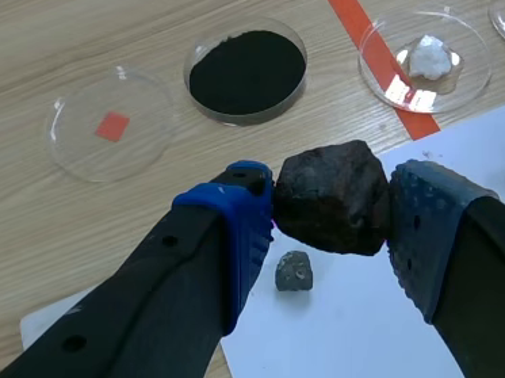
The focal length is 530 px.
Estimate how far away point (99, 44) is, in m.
0.410
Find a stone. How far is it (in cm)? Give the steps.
Pixel: (331, 195)
Endpoints: (274, 197), (389, 197)
Apparent size = 389 - 274 = 115 px
Actual size: about 3.0 cm
Distance = focal length * actual size / apparent size = 530 * 3.0 / 115 = 13.8 cm
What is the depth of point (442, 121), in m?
0.351
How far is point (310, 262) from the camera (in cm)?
31.6
